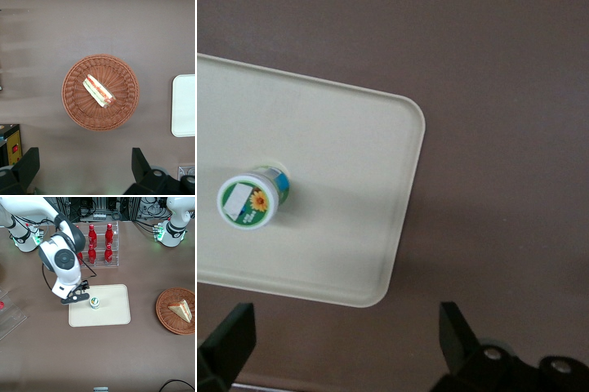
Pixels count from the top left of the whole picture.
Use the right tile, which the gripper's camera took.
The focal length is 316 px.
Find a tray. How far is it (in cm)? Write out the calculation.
Location: (347, 163)
Edges: (220, 285), (266, 68)
Size in the image = √((266 − 220)² + (285 − 68)²) = 222 px
Actual size ≈ 27.3 cm
Distance = focal length × actual size ÷ size in the image = 316 × 27.3 ÷ 222 = 38.9 cm
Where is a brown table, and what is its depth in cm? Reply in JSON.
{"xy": [528, 122], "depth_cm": 37.6}
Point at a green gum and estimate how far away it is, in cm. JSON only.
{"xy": [249, 201], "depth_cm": 29.5}
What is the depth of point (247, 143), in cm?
36.6
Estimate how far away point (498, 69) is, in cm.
36.1
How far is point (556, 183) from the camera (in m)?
0.395
